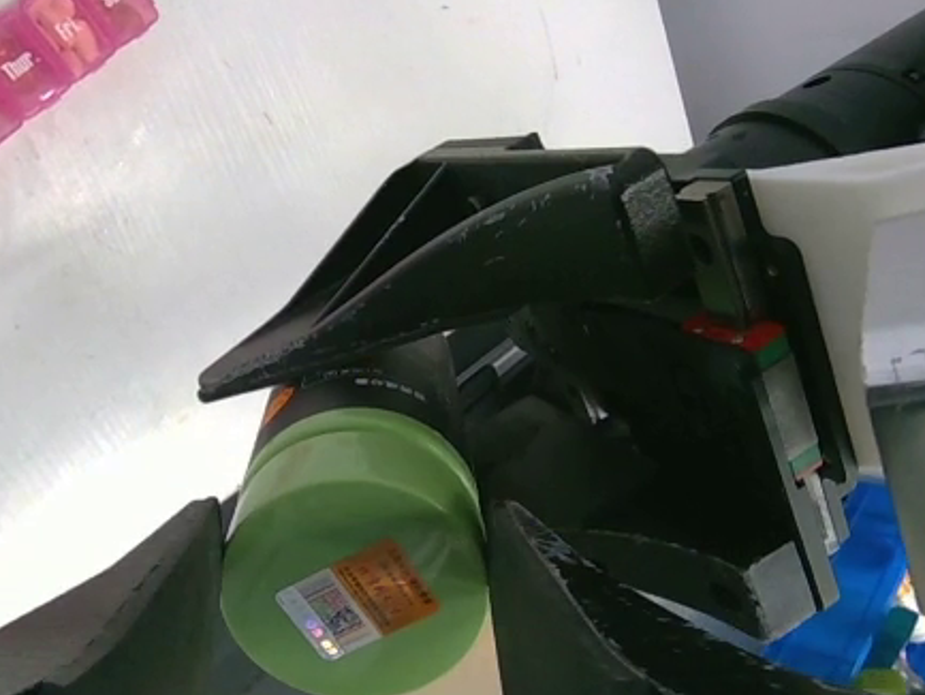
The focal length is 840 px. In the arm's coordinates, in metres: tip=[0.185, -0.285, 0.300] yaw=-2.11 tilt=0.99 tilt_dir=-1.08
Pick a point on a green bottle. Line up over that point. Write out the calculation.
Green bottle: pixel (355, 576)
Going straight down, the gripper lands at: (354, 515)
Error right in the image ≈ -0.001 m
Error up in the image ≈ -0.011 m
Image right, in the arm's axes = (cos(yaw), sin(yaw)) = (cos(-2.11), sin(-2.11)) = (-0.513, -0.858)
Image up, in the arm's axes = (-sin(yaw), cos(yaw)) = (0.858, -0.513)
Move = error right * image right + error up * image up = -0.001 * (-0.513, -0.858) + (-0.011) * (0.858, -0.513) = (-0.009, 0.007) m
Target = tip + move = (0.185, -0.285) + (-0.009, 0.007) = (0.176, -0.278) m
Distance to move = sqrt((-0.009)^2 + 0.007^2) = 0.011 m
Lined up to begin with (within 0.02 m)? 0.011 < 0.02, so yes
